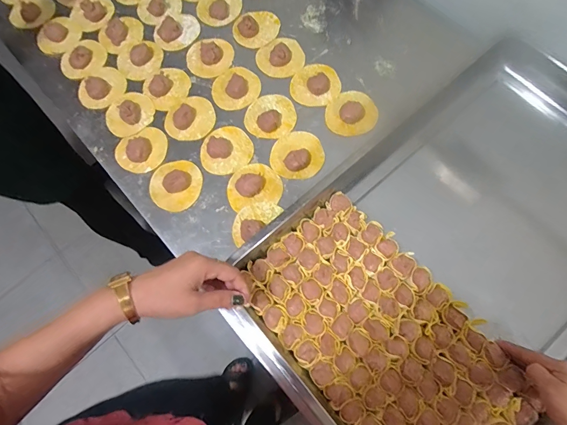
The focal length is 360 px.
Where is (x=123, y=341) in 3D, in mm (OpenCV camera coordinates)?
(-480, 389, 1099)

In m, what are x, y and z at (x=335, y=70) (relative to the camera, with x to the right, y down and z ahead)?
(0.089, -0.239, 0.603)

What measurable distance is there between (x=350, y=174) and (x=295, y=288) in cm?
17.5

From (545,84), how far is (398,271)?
1.221 feet

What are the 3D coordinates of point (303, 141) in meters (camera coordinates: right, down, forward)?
(0.032, -0.112, 0.562)

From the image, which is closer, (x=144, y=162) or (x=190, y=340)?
(x=144, y=162)

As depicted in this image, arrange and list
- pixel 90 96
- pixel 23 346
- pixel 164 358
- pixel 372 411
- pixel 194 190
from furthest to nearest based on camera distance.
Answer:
pixel 164 358 → pixel 90 96 → pixel 194 190 → pixel 372 411 → pixel 23 346

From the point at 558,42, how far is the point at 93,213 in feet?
4.216

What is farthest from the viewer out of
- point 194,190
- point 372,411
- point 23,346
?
point 194,190

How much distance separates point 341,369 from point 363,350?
35mm

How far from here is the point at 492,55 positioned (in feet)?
1.782

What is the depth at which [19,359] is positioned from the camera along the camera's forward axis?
312 millimetres

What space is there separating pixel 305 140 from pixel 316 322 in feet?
0.904

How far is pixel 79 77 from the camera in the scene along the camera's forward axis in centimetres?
64.4

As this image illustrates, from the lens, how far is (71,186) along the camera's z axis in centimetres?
153.4

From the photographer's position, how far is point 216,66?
2.027ft

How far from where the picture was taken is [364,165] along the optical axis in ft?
1.679

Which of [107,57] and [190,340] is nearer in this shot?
[107,57]

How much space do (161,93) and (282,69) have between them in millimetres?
208

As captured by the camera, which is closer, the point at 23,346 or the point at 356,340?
the point at 23,346

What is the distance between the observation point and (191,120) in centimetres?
58.8

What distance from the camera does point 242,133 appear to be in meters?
0.572

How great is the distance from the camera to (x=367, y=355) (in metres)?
0.429
